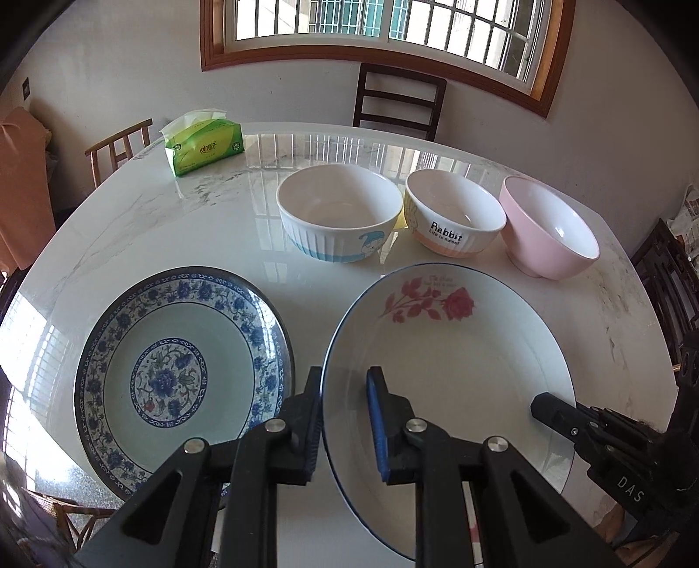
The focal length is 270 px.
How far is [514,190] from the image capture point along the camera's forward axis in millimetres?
264

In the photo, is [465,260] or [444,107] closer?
[465,260]

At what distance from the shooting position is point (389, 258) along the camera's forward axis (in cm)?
26.4

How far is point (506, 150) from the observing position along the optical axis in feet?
2.972

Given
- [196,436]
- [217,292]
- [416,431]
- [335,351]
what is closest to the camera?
[416,431]

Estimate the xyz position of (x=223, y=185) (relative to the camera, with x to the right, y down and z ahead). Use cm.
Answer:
(-17.4, -16.8, 33.0)

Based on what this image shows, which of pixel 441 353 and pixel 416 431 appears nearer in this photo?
pixel 416 431

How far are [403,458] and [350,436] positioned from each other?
0.128ft

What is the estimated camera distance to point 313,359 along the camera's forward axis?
195mm

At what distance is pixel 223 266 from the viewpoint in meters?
0.241

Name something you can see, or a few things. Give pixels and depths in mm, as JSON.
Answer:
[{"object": "round marble table", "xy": [219, 227], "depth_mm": 274}, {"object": "green tissue pack", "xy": [203, 147], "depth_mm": 337}, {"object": "white rose plate", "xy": [450, 363], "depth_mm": 159}, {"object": "blue floral plate", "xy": [175, 367], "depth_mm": 170}, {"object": "white ribbed bowl", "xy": [341, 212], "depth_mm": 270}, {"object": "pink bowl", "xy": [548, 234], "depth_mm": 194}]

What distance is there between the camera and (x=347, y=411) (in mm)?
109

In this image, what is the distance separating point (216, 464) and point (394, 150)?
0.524m

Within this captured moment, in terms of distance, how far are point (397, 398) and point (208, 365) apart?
0.481 ft

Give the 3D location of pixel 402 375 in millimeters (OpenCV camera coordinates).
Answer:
(33, 42, 147)

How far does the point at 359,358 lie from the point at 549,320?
0.818 ft

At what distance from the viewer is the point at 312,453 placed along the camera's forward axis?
74 mm

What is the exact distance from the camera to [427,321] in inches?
6.54
